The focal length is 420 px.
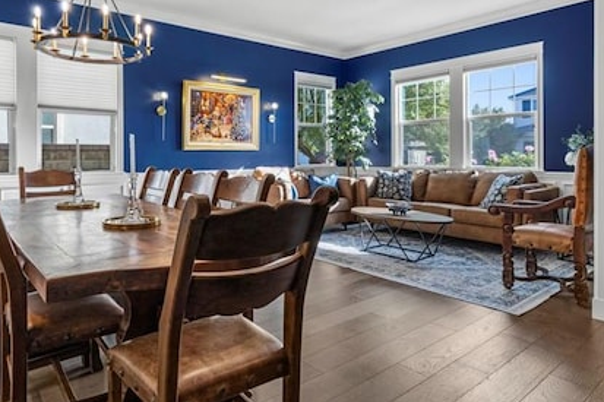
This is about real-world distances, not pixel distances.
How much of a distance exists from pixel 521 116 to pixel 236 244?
18.1 ft

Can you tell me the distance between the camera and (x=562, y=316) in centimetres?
313

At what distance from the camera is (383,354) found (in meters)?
2.45

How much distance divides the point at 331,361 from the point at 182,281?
1.56 meters

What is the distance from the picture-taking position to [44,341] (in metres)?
1.46

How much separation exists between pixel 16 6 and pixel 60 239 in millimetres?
3545

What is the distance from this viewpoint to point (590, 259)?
427 centimetres

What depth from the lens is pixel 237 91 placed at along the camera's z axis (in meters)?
5.65

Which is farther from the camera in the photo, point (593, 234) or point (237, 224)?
point (593, 234)

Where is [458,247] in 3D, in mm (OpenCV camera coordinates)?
(1731, 502, 5187)

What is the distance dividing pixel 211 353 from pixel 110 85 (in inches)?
161

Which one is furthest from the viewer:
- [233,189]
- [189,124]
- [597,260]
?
[189,124]

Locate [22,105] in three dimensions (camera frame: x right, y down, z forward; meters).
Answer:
(-2.78, -0.94, 3.79)

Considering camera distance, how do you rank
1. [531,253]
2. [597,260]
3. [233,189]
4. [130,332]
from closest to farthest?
[130,332], [233,189], [597,260], [531,253]

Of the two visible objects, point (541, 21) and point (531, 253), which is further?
point (541, 21)

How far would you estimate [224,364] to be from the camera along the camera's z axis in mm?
1210

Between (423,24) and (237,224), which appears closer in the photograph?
(237,224)

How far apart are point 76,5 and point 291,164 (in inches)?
145

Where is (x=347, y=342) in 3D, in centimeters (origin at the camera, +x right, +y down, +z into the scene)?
(24, 79, 256)

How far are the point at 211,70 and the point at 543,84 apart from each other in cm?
401

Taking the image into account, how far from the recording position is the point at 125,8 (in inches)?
172

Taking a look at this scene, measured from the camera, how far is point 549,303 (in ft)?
11.1

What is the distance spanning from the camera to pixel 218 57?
542cm
